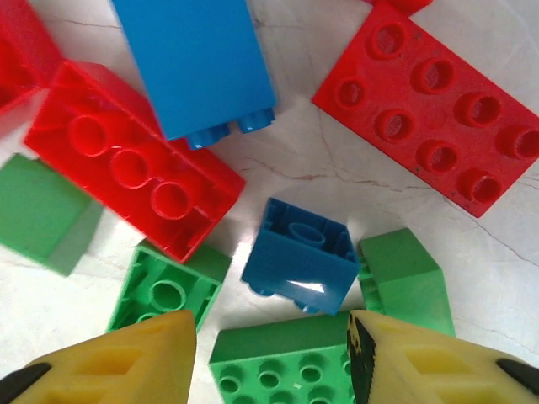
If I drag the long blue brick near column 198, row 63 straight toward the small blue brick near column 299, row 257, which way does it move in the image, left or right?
Right.

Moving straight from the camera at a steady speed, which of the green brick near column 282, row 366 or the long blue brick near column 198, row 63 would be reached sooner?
The long blue brick.

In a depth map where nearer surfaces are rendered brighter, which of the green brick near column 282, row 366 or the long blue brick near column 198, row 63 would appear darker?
The green brick.

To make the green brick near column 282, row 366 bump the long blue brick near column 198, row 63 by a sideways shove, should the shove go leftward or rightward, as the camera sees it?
Leftward.

